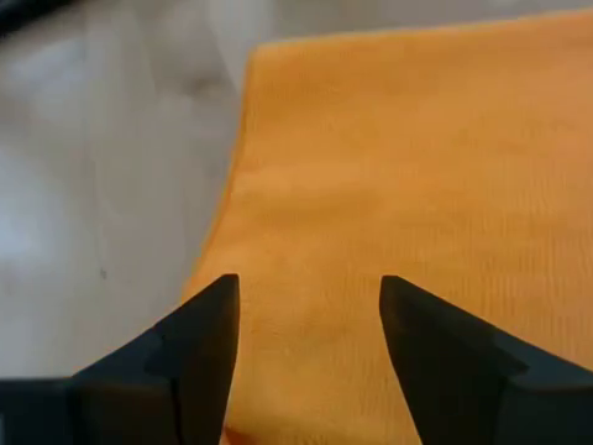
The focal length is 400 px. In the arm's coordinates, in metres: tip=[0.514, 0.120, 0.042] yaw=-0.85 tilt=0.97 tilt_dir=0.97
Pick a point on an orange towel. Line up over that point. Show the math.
Orange towel: pixel (455, 158)
Where the gripper would land: (353, 340)
Error right in the picture ≈ 0.051 m
Error up in the picture ≈ 0.073 m
Picture right, in the arm's axes = (cos(yaw), sin(yaw)) = (cos(-0.85), sin(-0.85)) = (0.660, -0.751)
Picture up, in the arm's axes = (-sin(yaw), cos(yaw)) = (0.751, 0.660)
Move = error right · picture right + error up · picture up = 0.051 · (0.660, -0.751) + 0.073 · (0.751, 0.660) = (0.088, 0.010) m
Goal = tip + move = (0.514, 0.120) + (0.088, 0.010) = (0.602, 0.130) m
Distance to move = √(0.088² + 0.010²) = 0.089 m
Lined up before the move (within 0.02 m)? 0.089 ≥ 0.02, so no
